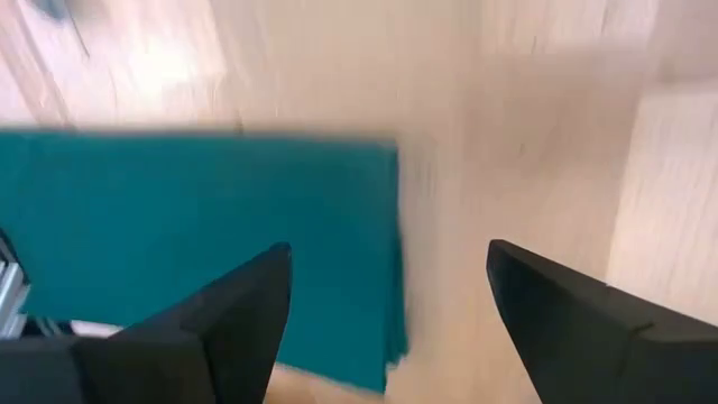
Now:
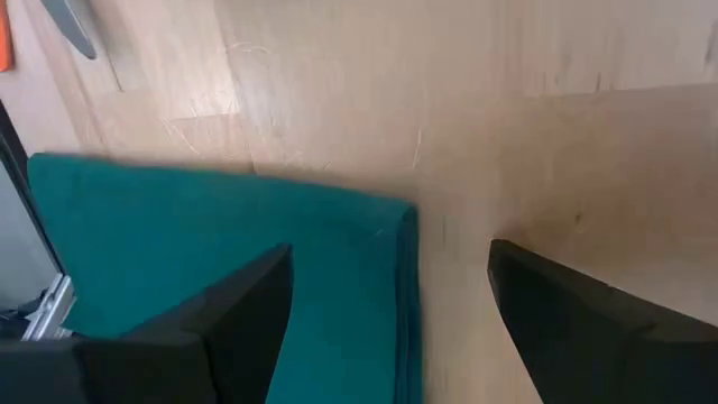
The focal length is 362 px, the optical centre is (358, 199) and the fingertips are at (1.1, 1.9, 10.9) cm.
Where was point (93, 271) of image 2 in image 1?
[50, 253]
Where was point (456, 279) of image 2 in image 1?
[433, 210]
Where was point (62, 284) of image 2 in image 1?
[7, 272]
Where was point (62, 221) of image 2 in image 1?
[14, 201]
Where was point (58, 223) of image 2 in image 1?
[10, 204]
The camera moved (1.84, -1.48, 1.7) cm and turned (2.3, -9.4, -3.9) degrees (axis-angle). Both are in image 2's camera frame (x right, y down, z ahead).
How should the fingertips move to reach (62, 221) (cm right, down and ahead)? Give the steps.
Same point in image 1: (14, 201)
Lens distortion: small
Without the rotation = (14, 201) rotated by (-2.3, 9.4, 3.9) degrees = (113, 196)
Disparity in x = 113 - 62 = 51 px
Pixels from centre = 113 - 358 = -245 px
Depth = (focal length * move right - pixels from centre * move ahead) / disparity = (362 * 1.84 - (-245) * 1.7) / 51 = (666.08 - (-416.5)) / 51 = 1082.58 / 51 = 21.2 cm
Right of the camera ≈ -17.6 cm
Down from the camera ≈ 1.3 cm
From the fingertips = (right, down, depth) - fingertips = (-17.6, 1.3, 21.2) - (1.1, 1.9, 10.9) = (-18.7, -0.6, 10.3) cm
Would the fingertips close on that exact spot? no
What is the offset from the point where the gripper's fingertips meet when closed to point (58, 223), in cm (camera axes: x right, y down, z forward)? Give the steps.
Same point in image 1: (10, 204)
Lens distortion: small
Without the rotation = (10, 204) rotated by (-2.3, 9.4, 3.9) degrees = (109, 198)
Disparity in x = 109 - 58 = 51 px
Pixels from centre = 109 - 358 = -249 px
Depth = (focal length * move right - pixels from centre * move ahead) / disparity = (362 * 1.84 - (-249) * 1.7) / 51 = (666.08 - (-423.3)) / 51 = 1089.38 / 51 = 21.4 cm
Right of the camera ≈ -18.0 cm
Down from the camera ≈ 1.5 cm
From the fingertips = (right, down, depth) - fingertips = (-18.0, 1.5, 21.4) - (1.1, 1.9, 10.9) = (-19.1, -0.4, 10.5) cm
Would the fingertips close on that exact spot? no
